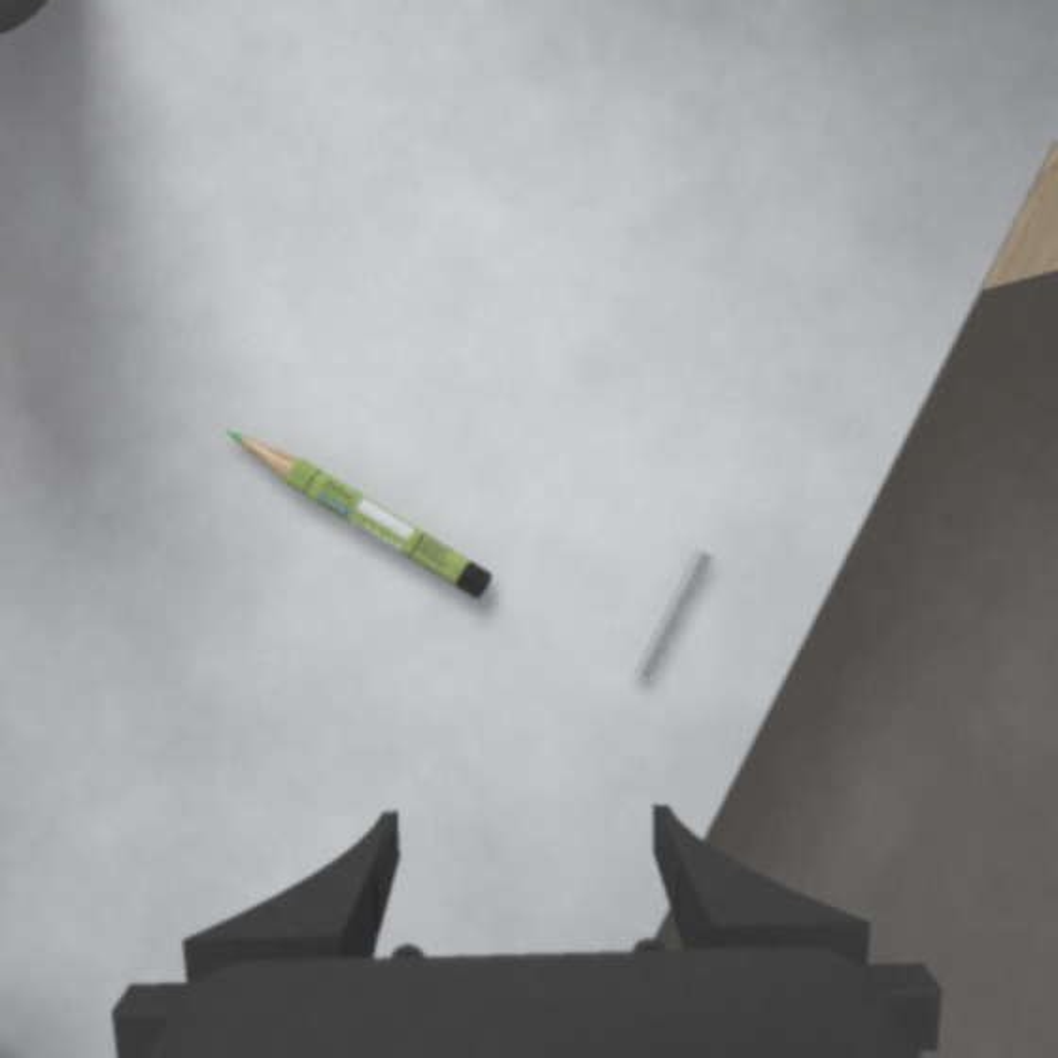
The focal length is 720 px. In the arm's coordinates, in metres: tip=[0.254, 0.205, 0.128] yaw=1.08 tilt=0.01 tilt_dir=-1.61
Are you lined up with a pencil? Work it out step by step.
Pencil: at (371, 518)
Where the gripper would land: (525, 680)
Gap right in the picture ~ -0.046 m
Gap up in the picture ~ 0.057 m
Picture right, in the arm's axes = (cos(yaw), sin(yaw)) = (cos(1.08), sin(1.08)) = (0.471, 0.882)
Picture up, in the arm's axes = (-sin(yaw), cos(yaw)) = (-0.882, 0.471)
Move = gap right * picture right + gap up * picture up = -0.046 * (0.471, 0.882) + 0.057 * (-0.882, 0.471) = (-0.072, -0.014) m
Goal = tip + move = (0.254, 0.205) + (-0.072, -0.014) = (0.182, 0.191) m
Length of the move = sqrt((-0.072)**2 + (-0.014)**2) = 0.073 m
Lined up (within 0.02 m)? 0.073 >= 0.02, so no
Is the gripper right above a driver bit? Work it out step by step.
Driver bit: at (673, 614)
Where the gripper would land: (525, 680)
Gap right in the picture ~ 0.047 m
Gap up in the picture ~ 0.024 m
Picture right, in the arm's axes = (cos(yaw), sin(yaw)) = (cos(1.08), sin(1.08)) = (0.471, 0.882)
Picture up, in the arm's axes = (-sin(yaw), cos(yaw)) = (-0.882, 0.471)
Move = gap right * picture right + gap up * picture up = 0.047 * (0.471, 0.882) + 0.024 * (-0.882, 0.471) = (0.001, 0.053) m
Goal = tip + move = (0.254, 0.205) + (0.001, 0.053) = (0.255, 0.258) m
Length of the move = sqrt(0.001**2 + 0.053**2) = 0.053 m
Lined up (within 0.02 m)? 0.053 >= 0.02, so no
